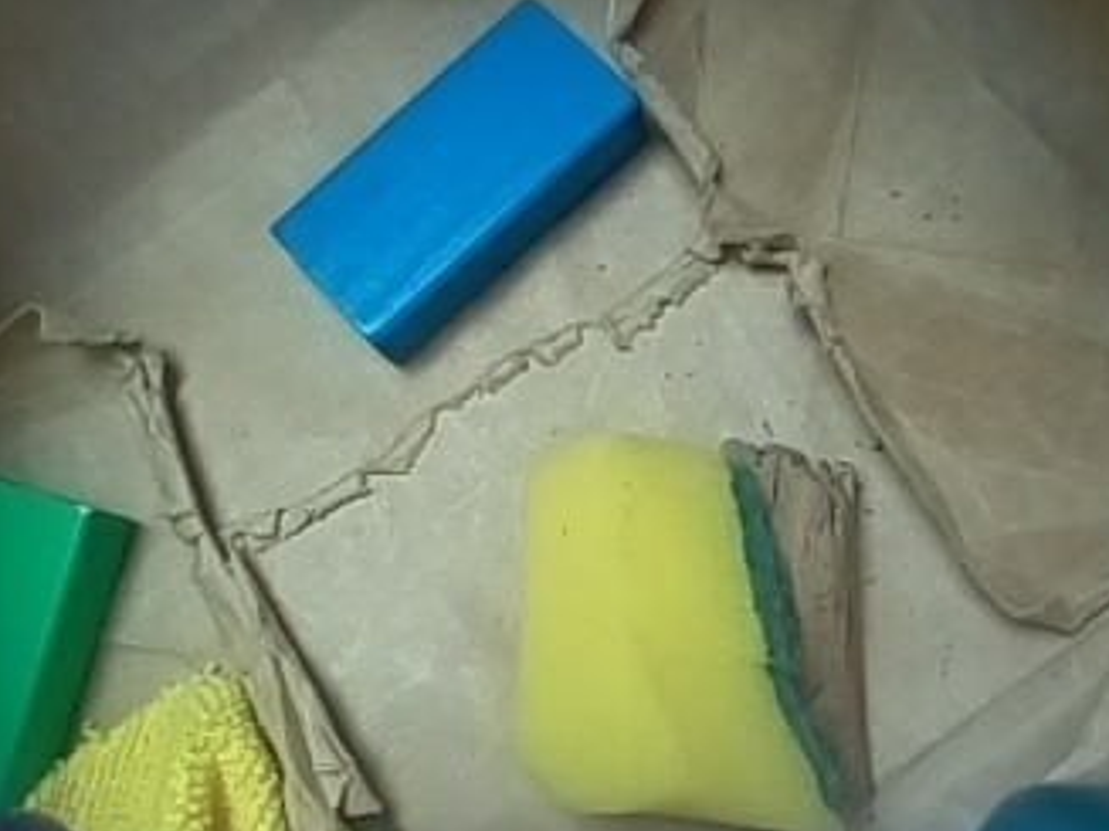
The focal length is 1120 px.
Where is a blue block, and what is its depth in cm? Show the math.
Pixel: (513, 133)
Edge pixels: (330, 301), (595, 58)
Apparent size = √((595 − 330)² + (301 − 58)²) = 360 px
Actual size ≈ 6.1 cm
Distance from the camera = focal length × actual size / apparent size = 1120 × 6.1 / 360 = 19.0 cm
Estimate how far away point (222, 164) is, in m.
0.21
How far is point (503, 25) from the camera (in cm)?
19.1
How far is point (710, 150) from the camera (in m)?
0.19
